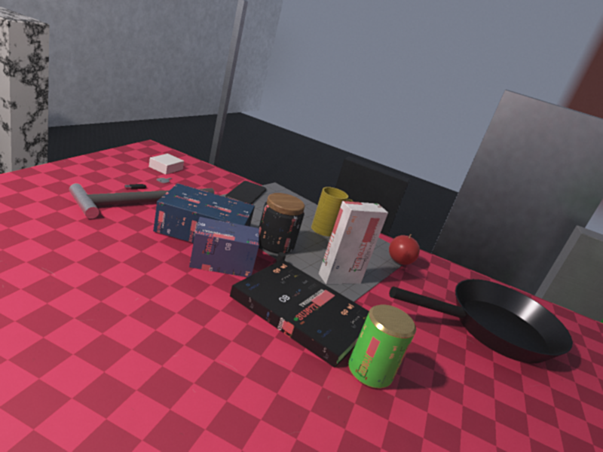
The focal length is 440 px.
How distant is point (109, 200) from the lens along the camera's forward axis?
94.5cm

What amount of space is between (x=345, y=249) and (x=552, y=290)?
1825 mm

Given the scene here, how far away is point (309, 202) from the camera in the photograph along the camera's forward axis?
1.272m

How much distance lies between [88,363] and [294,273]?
401mm

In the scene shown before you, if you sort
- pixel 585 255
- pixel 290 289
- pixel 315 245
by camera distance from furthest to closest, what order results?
pixel 585 255 → pixel 315 245 → pixel 290 289

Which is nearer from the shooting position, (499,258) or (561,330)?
(561,330)

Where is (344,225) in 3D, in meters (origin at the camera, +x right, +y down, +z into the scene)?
(0.083, -0.001, 0.849)

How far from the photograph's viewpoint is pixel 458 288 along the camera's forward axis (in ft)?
3.156

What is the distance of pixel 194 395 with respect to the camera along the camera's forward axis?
58.3 cm

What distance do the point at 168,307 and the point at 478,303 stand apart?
2.217 ft

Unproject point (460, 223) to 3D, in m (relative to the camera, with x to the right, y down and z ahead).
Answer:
(0.898, -0.015, 2.504)

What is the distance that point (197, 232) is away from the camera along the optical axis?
0.808 meters

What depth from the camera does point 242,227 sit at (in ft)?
2.863

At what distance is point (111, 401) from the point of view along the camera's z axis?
1.781 feet

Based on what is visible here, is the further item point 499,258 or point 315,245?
point 499,258

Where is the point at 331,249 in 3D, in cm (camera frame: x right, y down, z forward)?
(6.0, 4.8, 89.0)

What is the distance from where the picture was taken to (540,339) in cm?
93.1

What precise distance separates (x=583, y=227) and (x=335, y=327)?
6.824 ft

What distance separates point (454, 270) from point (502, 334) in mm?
251

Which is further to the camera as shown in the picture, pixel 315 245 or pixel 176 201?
pixel 315 245

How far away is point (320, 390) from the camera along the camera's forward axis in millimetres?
648

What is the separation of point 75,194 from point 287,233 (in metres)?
0.448

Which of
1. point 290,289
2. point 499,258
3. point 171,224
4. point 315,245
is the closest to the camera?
point 290,289
